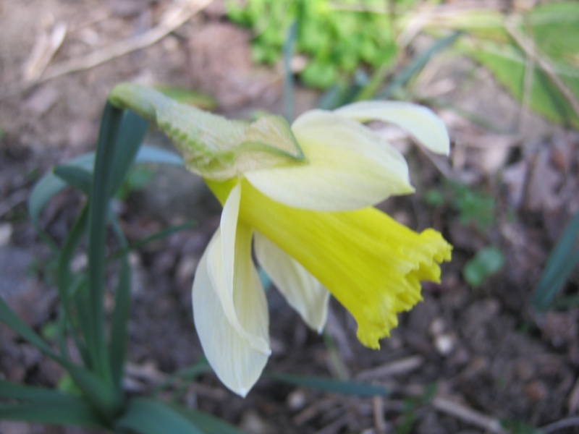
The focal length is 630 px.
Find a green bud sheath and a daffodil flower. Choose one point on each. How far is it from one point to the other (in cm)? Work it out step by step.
Green bud sheath: pixel (213, 134), depth ~ 12.4 cm
Daffodil flower: pixel (312, 231), depth ~ 12.4 cm
Difference in the image plane ~ 2.7 cm
Depth difference = 12.4 - 12.4 = 0.0 cm
Distance = sqrt(difference in the image plane**2 + depth difference**2) = sqrt(2.7**2 + 0.0**2) = 2.7 cm
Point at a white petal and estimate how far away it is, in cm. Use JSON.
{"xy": [218, 321], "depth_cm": 12.4}
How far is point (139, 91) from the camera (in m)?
0.125
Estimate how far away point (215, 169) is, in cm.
12.5
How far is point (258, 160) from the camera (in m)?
0.119
